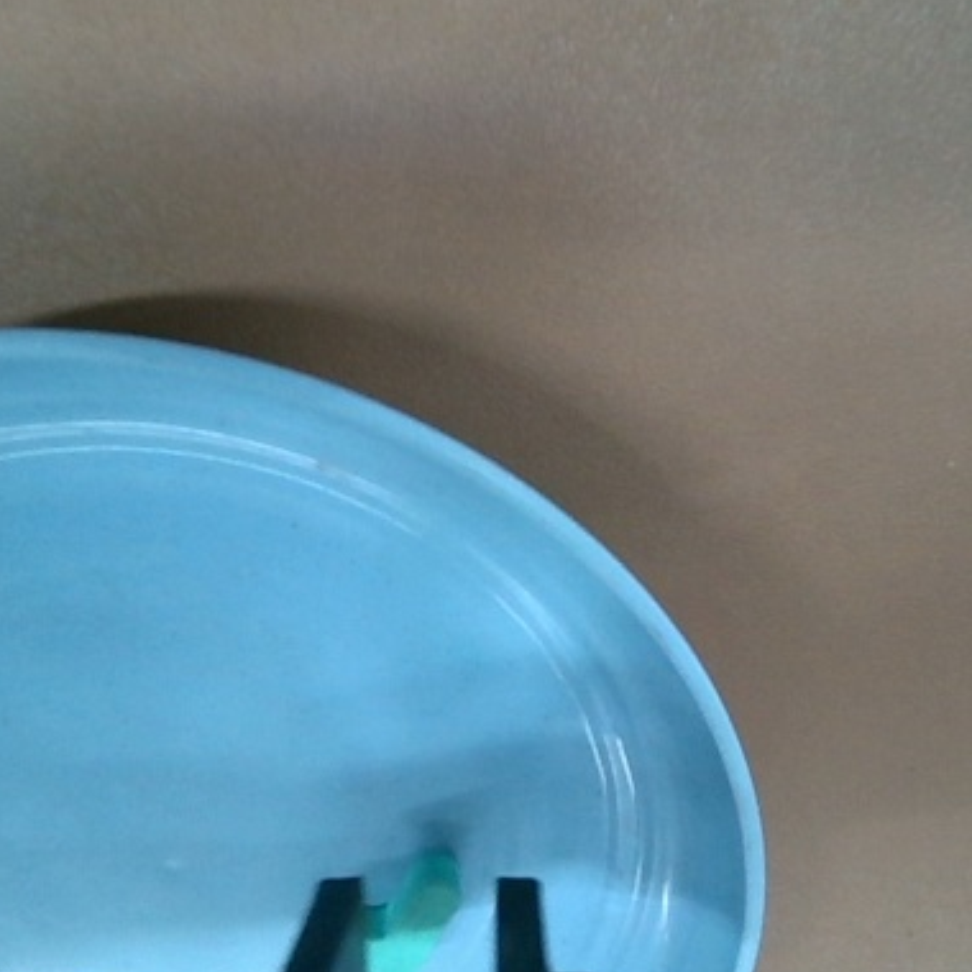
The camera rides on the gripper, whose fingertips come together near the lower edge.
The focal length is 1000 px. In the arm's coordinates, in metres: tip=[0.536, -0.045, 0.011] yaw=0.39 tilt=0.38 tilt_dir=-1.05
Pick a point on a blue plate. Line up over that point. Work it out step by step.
Blue plate: pixel (83, 643)
Going straight down, the gripper lands at: (429, 880)
Offset right in the picture ≈ -0.051 m
Offset up in the picture ≈ 0.050 m
Picture right, in the arm's axes = (cos(yaw), sin(yaw)) = (cos(0.39), sin(0.39)) = (0.925, 0.380)
Picture up, in the arm's axes = (-sin(yaw), cos(yaw)) = (-0.380, 0.925)
Move = offset right · picture right + offset up · picture up = -0.051 · (0.925, 0.380) + 0.050 · (-0.380, 0.925) = (-0.066, 0.027) m
Goal = tip + move = (0.536, -0.045) + (-0.066, 0.027) = (0.470, -0.018) m
Length of the move = √((-0.066)² + 0.027²) = 0.071 m
Lined up before the move (within 0.02 m)? 0.071 ≥ 0.02, so no
